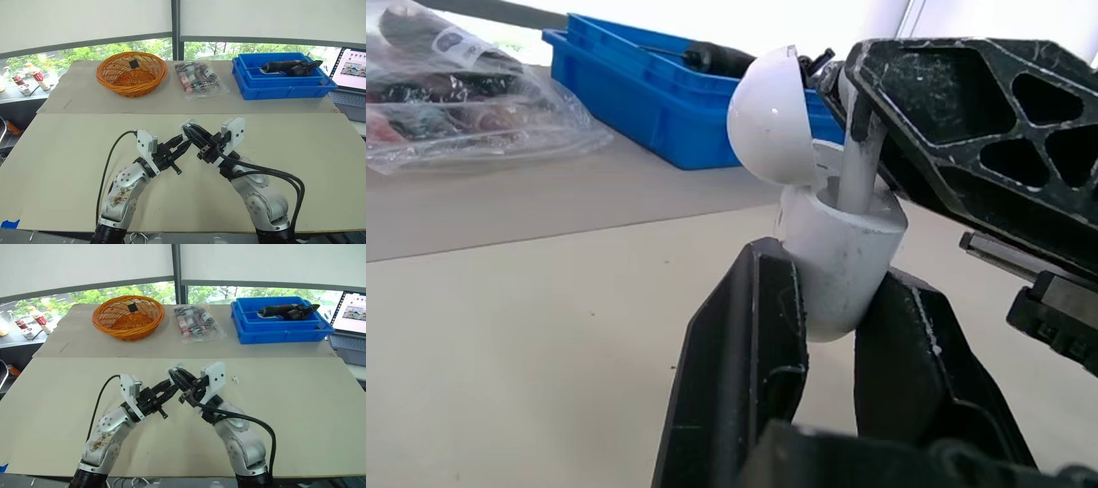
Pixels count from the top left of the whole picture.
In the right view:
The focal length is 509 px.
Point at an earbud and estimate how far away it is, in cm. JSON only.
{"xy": [857, 163], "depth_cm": 7.6}
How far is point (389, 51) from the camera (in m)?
0.348
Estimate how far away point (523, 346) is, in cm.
21.0
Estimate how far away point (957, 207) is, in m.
0.072
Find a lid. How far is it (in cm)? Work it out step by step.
Pixel: (773, 113)
Edge pixels: (755, 60), (780, 184)
Size in pixels = √((780 - 755)² + (184 - 60)²) = 126 px
Actual size ≈ 1.9 cm
Distance = focal length × actual size / size in pixels = 509 × 1.9 / 126 = 7.7 cm
